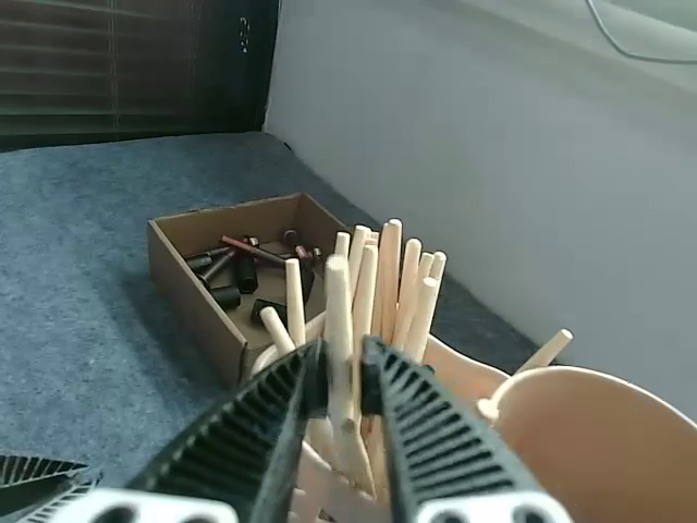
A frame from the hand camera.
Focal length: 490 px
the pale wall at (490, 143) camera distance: 56.5 centimetres
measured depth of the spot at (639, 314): 48.6 centimetres
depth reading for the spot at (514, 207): 56.4 centimetres
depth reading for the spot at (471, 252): 62.9 centimetres
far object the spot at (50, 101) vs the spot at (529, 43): the spot at (50, 101)
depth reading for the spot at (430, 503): 7.8 centimetres
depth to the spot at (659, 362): 48.3 centimetres
